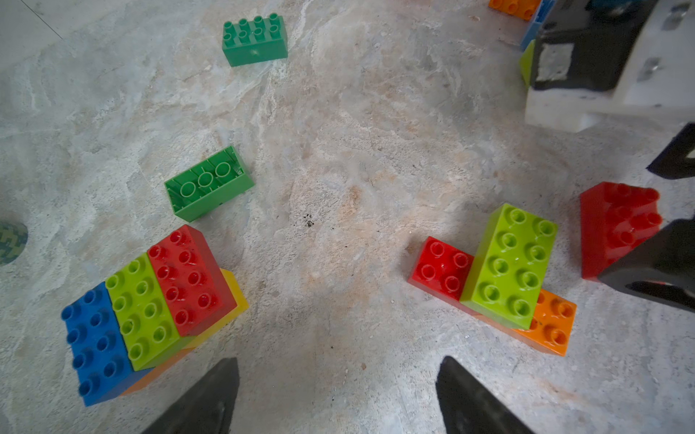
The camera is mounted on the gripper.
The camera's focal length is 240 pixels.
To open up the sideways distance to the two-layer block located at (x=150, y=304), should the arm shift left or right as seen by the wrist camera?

Right

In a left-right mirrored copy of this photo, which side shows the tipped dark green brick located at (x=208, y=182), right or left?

Right

